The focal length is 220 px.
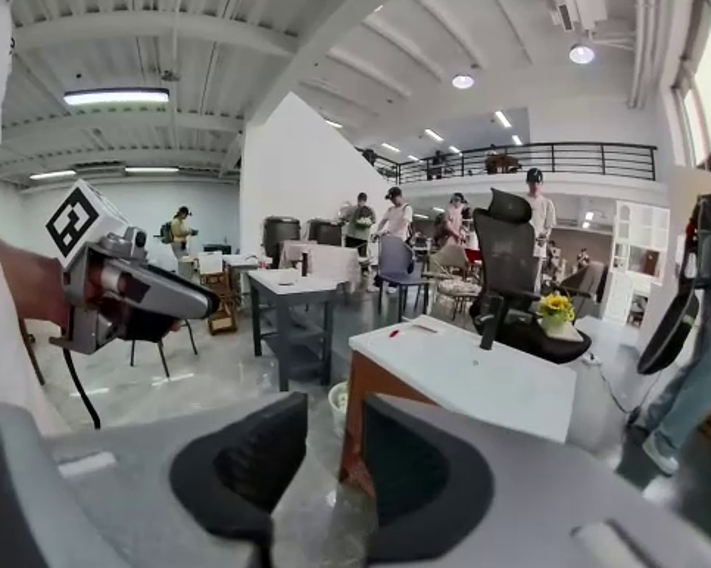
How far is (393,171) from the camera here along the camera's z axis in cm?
749.3

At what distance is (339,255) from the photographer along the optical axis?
2326 millimetres

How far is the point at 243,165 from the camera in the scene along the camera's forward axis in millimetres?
2587

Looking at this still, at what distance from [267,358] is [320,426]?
89.8 centimetres

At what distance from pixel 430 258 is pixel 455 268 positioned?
0.355 metres

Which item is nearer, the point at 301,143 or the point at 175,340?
the point at 175,340

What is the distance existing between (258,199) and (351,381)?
9.710ft

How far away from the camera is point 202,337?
6.605 ft

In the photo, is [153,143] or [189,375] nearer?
[189,375]

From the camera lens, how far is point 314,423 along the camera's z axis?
1.222 metres

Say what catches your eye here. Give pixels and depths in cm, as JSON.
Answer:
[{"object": "counter", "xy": [476, 367], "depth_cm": 58.2}]

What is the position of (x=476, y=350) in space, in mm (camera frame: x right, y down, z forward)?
(398, 217, 677)

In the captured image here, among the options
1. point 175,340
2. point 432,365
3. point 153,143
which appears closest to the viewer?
point 432,365

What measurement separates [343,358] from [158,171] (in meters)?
5.786

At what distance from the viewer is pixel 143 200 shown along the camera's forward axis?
3763 mm

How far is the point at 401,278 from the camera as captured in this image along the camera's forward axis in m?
2.148

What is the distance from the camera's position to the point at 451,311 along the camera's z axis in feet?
8.536

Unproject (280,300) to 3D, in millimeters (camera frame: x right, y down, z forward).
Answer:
(-433, 99, 1233)
